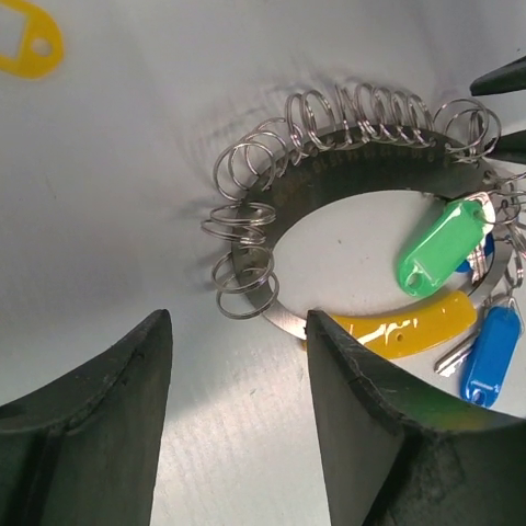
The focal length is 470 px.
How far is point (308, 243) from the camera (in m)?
0.18
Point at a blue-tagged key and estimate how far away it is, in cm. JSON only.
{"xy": [491, 353], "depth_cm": 21.0}
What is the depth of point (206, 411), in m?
0.17
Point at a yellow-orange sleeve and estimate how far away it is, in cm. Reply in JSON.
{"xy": [407, 329], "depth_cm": 19.3}
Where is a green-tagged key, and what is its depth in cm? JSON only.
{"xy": [439, 247], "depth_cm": 19.6}
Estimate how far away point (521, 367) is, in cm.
22.3
